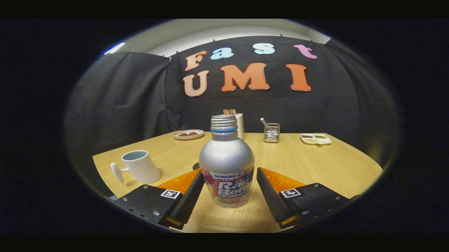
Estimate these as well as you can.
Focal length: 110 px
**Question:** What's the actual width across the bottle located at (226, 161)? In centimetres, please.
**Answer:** 6.5 centimetres

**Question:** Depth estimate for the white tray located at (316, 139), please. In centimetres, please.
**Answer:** 49.6 centimetres

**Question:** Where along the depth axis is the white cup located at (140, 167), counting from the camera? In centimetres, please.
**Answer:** 21.0 centimetres

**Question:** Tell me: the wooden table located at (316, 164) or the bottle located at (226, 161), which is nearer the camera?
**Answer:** the bottle

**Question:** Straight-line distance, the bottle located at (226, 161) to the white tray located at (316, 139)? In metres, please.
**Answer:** 0.622 metres

